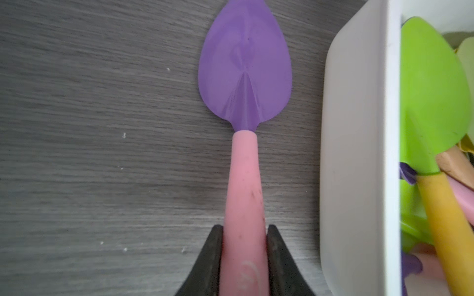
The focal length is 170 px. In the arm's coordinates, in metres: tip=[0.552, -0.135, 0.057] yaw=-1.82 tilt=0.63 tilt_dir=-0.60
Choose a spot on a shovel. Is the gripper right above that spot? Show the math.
Shovel: at (245, 71)
Spot straight below the gripper: (241, 236)
Offset right in the picture ≈ 0.004 m
Offset up in the picture ≈ 0.097 m
Picture right, in the arm's axes = (cos(yaw), sin(yaw)) = (cos(-1.82), sin(-1.82)) = (-0.247, -0.969)
Picture up, in the arm's axes = (-sin(yaw), cos(yaw)) = (0.969, -0.247)
Move = offset right × picture right + offset up × picture up = 0.004 × (-0.247, -0.969) + 0.097 × (0.969, -0.247) = (0.093, -0.028) m
New position = tip + move = (0.552, -0.135) + (0.093, -0.028) = (0.645, -0.163) m
Distance to move = √(0.093² + (-0.028)²) = 0.097 m
Lined up (within 0.02 m)? 0.097 ≥ 0.02, so no
